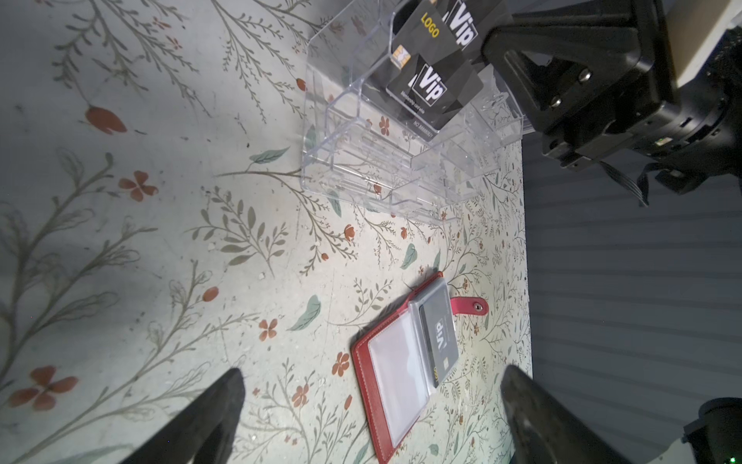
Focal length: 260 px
**Question:** Is the red card holder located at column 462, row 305 right of the gripper or left of it?
A) left
B) right
**Answer:** B

**Question:** By how much should the gripper move forward to bring its tips level with the red card holder?
A) 18 cm
B) 9 cm
**Answer:** A

